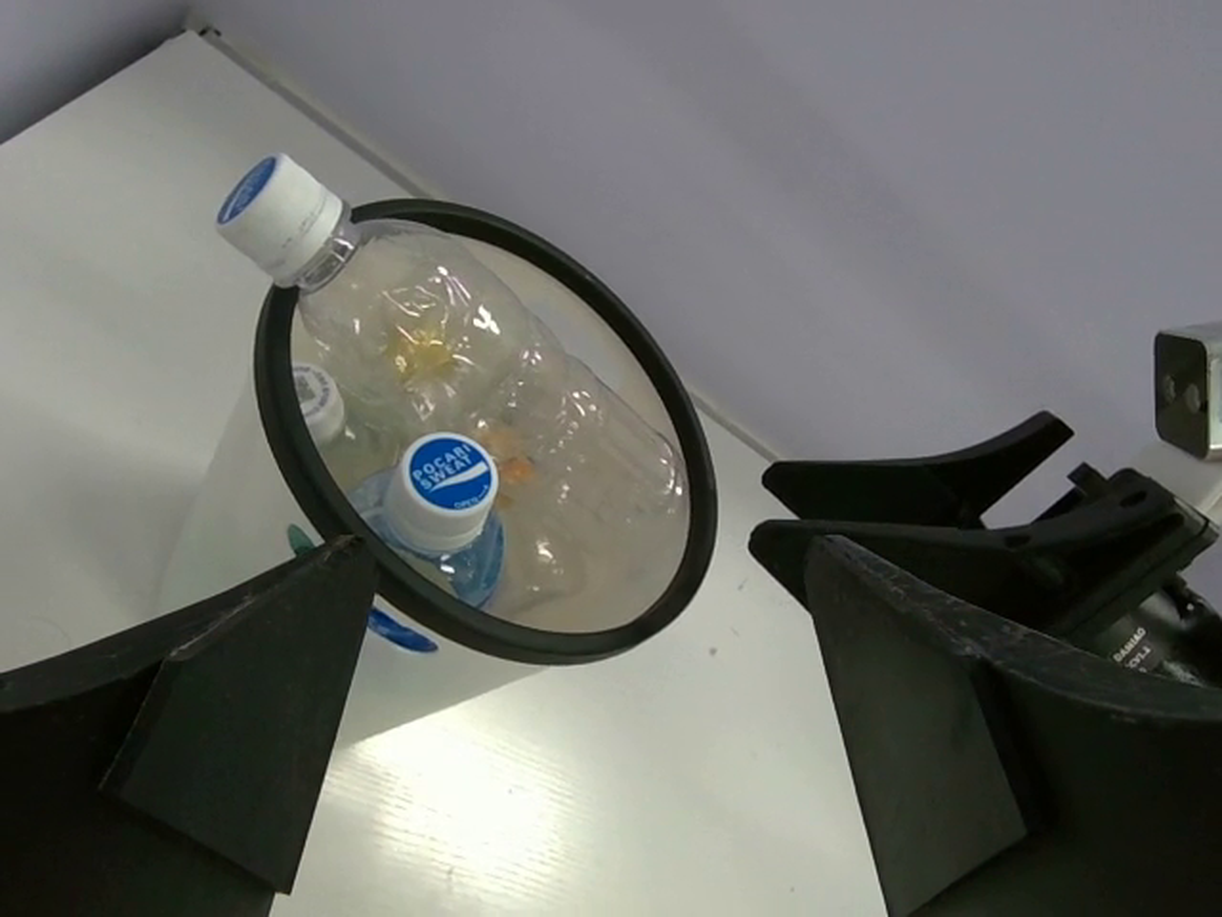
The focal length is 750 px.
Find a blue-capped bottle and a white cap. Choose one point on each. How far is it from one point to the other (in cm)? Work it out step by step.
Blue-capped bottle: at (426, 505), depth ≈ 21.0 cm
White cap: at (277, 214), depth ≈ 19.4 cm
Difference across the image ≈ 8.4 cm
Depth difference = 21.0 - 19.4 = 1.6 cm
Total distance = √(difference across the image² + depth difference²) = √(8.4² + 1.6²) = 8.6 cm
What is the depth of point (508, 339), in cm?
26.0
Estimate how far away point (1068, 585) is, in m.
0.210
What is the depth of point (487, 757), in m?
0.468
